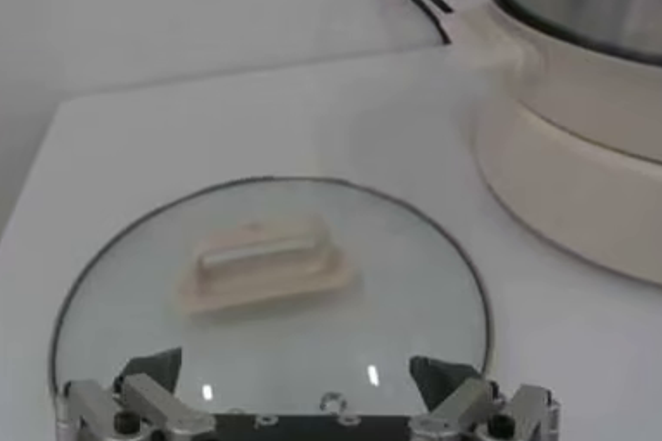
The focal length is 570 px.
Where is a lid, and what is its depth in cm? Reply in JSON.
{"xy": [296, 279], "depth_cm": 34.6}
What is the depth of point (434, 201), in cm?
43.7
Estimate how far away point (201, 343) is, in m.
0.35
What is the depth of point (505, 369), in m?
0.32
